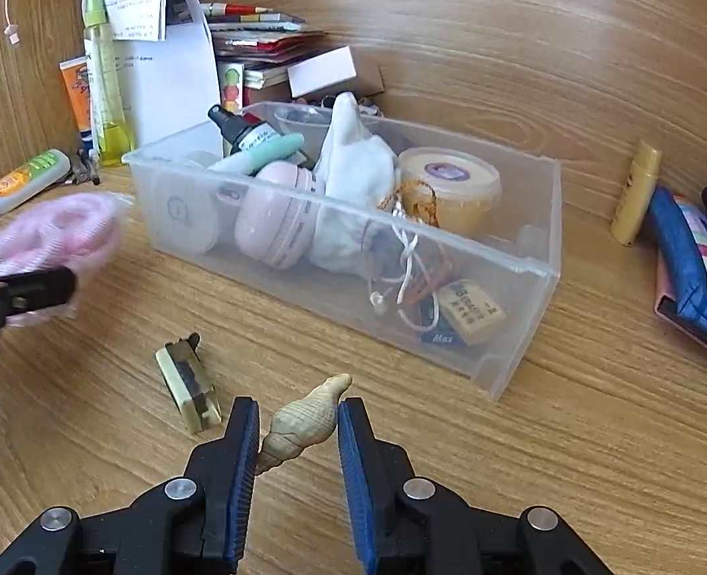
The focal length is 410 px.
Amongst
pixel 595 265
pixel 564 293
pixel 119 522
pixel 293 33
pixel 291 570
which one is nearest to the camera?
pixel 119 522

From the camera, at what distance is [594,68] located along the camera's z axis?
1.011 feet

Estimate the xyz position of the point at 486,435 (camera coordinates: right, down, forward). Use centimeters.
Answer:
(6.5, 6.8, 17.8)

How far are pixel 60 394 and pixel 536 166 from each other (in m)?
0.333

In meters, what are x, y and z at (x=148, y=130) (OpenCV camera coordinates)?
(-0.232, -0.188, 0.411)

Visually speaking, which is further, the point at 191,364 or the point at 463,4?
the point at 463,4

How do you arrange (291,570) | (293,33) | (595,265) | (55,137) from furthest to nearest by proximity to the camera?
(55,137) → (293,33) → (595,265) → (291,570)

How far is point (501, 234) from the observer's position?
1.019 ft

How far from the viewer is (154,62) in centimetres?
35.6

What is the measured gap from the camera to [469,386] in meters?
0.201

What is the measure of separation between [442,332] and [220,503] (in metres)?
0.144

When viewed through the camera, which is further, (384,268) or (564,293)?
(564,293)

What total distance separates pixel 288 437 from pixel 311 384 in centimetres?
8.5

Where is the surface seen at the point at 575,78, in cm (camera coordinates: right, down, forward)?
(22.5, -20.5, 32.4)

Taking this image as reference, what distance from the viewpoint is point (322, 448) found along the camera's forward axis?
0.166 metres

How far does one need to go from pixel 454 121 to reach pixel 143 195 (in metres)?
0.316

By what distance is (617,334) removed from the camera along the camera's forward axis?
0.241 m

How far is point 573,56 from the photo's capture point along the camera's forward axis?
0.312 metres

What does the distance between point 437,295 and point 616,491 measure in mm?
135

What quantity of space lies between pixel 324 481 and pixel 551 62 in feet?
1.328

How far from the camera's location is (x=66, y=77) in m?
0.364

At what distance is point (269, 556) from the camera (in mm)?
125

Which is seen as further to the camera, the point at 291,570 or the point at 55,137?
the point at 55,137
